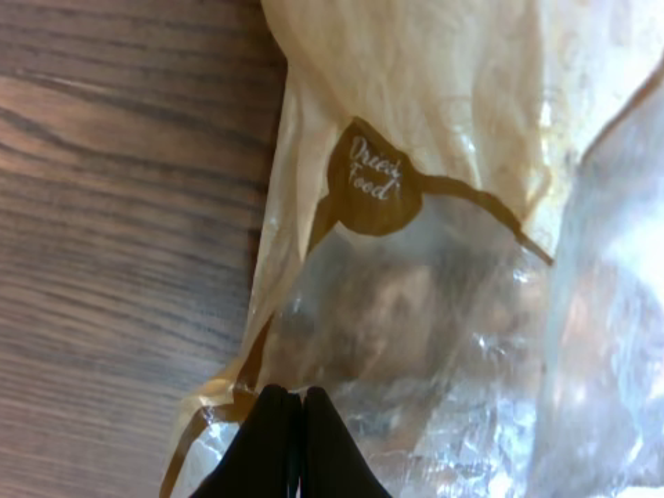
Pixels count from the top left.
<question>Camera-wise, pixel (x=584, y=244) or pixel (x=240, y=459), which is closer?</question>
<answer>pixel (x=240, y=459)</answer>
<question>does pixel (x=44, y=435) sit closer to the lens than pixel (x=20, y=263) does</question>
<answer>No</answer>
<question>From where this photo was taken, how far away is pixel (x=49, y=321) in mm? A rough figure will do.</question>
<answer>The depth is 122 millimetres.</answer>
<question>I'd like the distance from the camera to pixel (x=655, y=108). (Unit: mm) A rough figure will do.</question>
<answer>Close to 101 millimetres.</answer>
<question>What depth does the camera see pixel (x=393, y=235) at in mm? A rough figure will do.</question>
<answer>About 107 millimetres.</answer>
